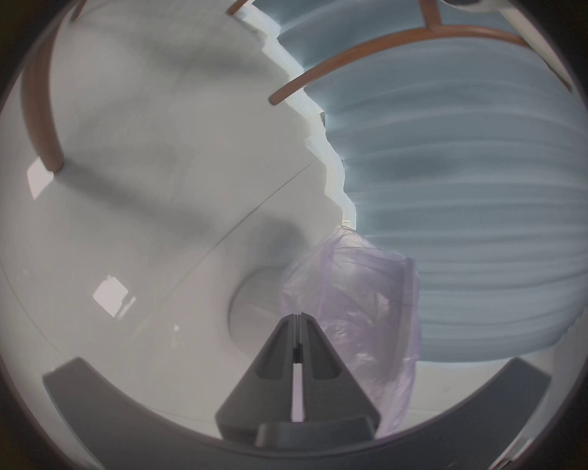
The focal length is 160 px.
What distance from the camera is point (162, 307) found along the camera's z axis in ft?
0.53

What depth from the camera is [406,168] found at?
43.9 centimetres

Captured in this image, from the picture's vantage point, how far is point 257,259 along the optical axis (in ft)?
0.96

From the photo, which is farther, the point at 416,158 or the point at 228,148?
the point at 416,158

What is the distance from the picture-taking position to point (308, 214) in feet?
1.45

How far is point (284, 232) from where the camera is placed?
0.36m

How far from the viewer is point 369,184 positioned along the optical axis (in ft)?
1.68

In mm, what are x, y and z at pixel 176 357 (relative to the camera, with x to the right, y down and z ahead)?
(-168, 176, 159)

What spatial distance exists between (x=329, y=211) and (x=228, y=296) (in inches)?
16.99

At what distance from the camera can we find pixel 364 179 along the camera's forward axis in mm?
528

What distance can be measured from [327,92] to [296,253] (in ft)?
1.63

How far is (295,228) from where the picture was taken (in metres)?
0.39

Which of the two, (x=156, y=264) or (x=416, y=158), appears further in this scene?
(x=416, y=158)

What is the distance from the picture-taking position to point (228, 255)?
0.807 feet

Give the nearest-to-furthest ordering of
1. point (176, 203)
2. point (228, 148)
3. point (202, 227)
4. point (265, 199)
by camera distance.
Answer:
point (176, 203) < point (202, 227) < point (228, 148) < point (265, 199)

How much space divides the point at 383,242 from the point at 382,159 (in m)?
0.40

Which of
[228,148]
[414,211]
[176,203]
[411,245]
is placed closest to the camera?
[176,203]

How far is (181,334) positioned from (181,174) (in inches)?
8.91

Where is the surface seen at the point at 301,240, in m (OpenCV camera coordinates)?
(0.020, 0.014, 0.409)

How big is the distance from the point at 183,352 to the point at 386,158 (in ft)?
2.40

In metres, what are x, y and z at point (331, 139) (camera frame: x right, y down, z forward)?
(0.125, -0.317, 0.468)

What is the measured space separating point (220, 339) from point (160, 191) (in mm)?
243

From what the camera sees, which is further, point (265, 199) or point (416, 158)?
point (416, 158)
